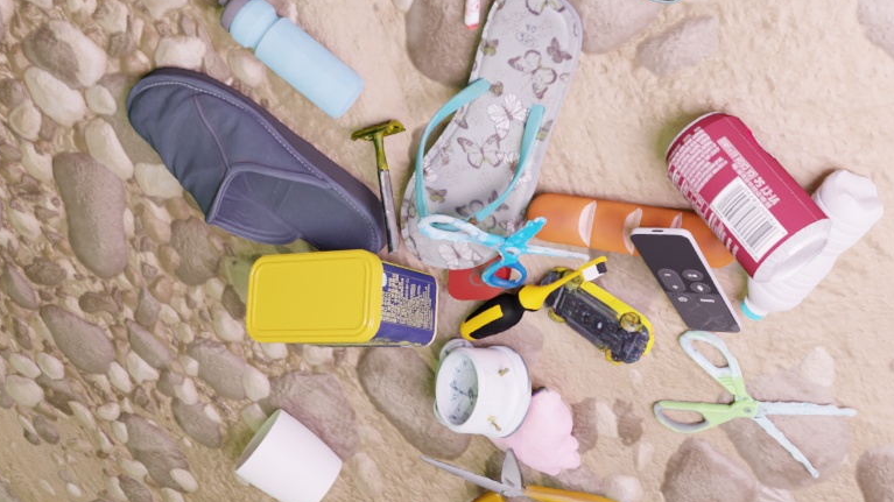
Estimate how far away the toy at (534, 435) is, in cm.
98.1
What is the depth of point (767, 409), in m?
0.871
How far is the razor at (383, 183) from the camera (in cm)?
87.1
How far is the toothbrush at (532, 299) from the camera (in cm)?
89.1
